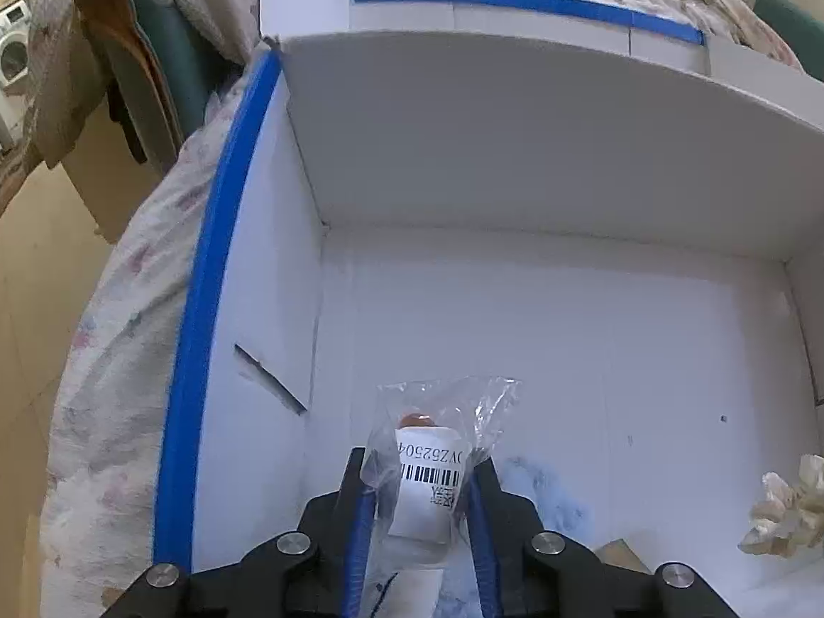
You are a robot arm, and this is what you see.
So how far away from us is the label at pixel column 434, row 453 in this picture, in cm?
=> 11.0 cm, roughly.
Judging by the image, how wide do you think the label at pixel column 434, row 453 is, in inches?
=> I'd put it at 0.6 in.
